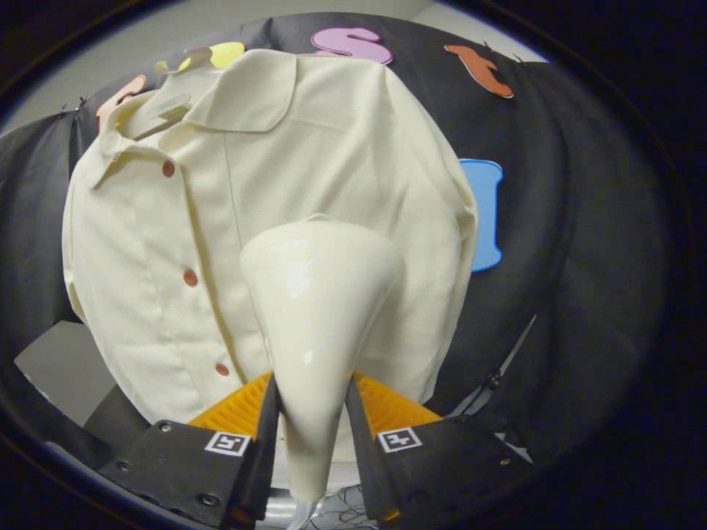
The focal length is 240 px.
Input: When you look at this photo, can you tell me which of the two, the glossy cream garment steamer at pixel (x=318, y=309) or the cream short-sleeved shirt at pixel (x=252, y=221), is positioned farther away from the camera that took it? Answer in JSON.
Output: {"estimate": "cream short-sleeved shirt"}
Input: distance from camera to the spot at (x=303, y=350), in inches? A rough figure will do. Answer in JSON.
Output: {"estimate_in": 5}
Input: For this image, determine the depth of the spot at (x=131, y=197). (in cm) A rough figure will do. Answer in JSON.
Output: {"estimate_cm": 13}
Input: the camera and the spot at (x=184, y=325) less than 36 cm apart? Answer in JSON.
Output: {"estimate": true}
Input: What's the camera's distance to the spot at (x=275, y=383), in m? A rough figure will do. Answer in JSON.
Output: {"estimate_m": 0.11}
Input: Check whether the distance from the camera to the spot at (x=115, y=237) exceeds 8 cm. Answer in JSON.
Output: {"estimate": true}
